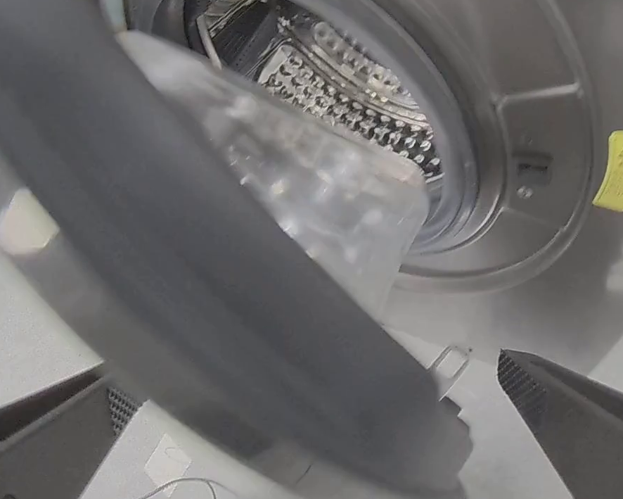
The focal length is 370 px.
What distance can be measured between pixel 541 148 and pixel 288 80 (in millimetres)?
483

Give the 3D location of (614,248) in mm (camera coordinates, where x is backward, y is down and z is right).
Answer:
(-173, 8, 172)

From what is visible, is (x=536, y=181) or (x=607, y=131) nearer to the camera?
(x=607, y=131)

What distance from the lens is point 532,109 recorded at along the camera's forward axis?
0.444ft

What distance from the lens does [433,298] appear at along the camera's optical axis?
0.391 m

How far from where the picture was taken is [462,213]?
0.767 feet

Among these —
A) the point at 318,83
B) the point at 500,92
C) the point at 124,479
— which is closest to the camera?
the point at 500,92

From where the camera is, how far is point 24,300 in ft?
4.034

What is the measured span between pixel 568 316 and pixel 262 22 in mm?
544

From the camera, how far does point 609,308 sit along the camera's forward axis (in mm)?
224

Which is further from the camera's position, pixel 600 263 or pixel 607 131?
pixel 600 263

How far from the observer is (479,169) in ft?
0.626

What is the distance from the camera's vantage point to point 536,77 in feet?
0.395

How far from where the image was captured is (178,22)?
0.882 feet

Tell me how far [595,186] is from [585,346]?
227mm

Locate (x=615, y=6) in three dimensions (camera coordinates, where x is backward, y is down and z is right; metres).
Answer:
(-0.077, -0.071, 0.098)

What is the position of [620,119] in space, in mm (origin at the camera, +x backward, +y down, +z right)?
(-111, -45, 123)

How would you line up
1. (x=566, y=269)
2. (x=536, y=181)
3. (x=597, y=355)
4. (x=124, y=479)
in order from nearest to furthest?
1. (x=536, y=181)
2. (x=566, y=269)
3. (x=597, y=355)
4. (x=124, y=479)

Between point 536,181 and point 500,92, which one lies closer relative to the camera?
point 500,92

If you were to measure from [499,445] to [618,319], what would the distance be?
347 mm

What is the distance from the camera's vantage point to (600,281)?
8.05 inches

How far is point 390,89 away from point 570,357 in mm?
424

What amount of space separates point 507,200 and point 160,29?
0.289 meters
